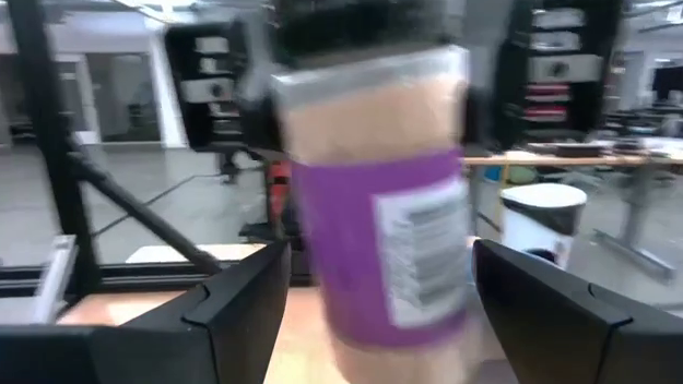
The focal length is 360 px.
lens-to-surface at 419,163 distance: 8 cm
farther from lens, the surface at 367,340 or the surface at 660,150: The surface at 660,150
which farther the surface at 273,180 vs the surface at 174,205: The surface at 174,205
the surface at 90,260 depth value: 58 cm
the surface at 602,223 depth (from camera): 305 cm
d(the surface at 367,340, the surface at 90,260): 65 cm
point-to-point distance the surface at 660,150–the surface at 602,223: 109 cm
